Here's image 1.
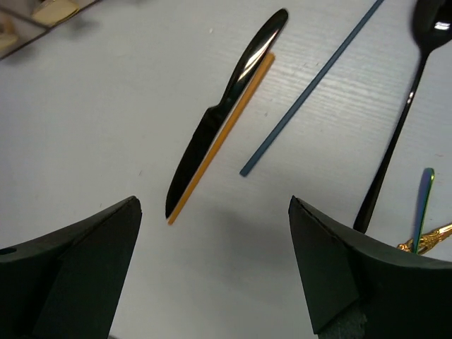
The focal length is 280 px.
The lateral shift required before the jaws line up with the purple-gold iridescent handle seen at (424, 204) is 16.8 centimeters right.
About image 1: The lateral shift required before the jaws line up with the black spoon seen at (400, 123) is 14.5 centimeters right.
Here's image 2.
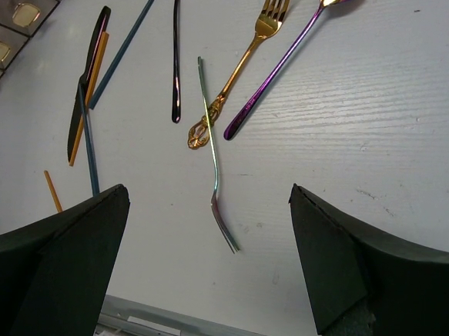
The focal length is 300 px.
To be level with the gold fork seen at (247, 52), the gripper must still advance 20.0 centimeters.
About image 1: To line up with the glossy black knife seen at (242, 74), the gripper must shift right.
